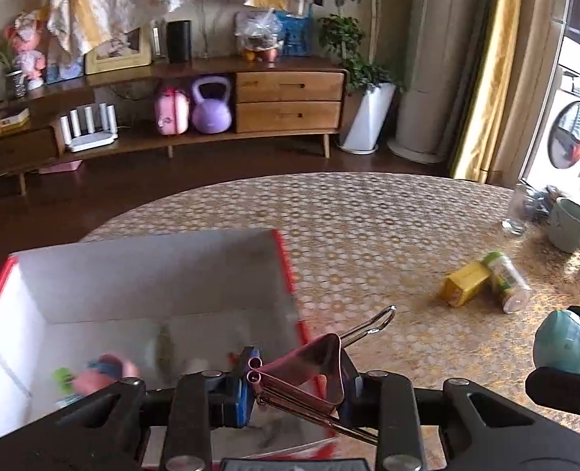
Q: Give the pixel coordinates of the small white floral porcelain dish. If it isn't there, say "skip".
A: skip
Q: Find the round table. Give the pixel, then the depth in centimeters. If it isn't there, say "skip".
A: (372, 235), 54cm
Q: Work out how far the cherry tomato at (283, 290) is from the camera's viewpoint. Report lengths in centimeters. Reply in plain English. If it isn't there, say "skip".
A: skip
